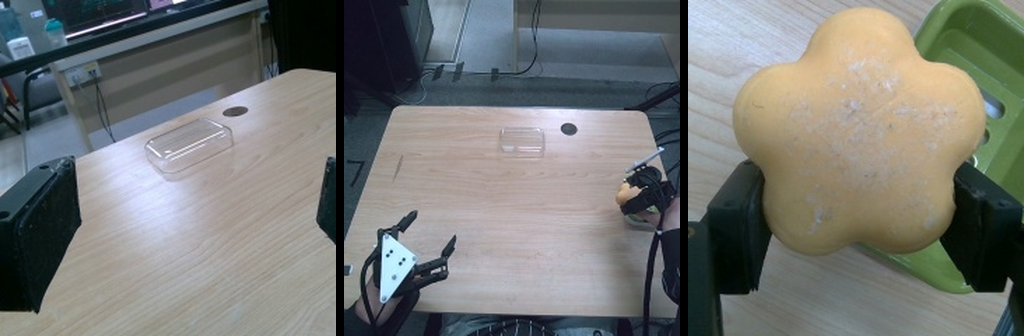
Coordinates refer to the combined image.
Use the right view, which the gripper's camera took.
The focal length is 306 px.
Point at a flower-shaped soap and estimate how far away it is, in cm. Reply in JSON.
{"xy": [856, 129], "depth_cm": 6.9}
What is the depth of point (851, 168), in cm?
7.1
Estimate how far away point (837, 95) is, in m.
0.067
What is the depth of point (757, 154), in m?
0.073
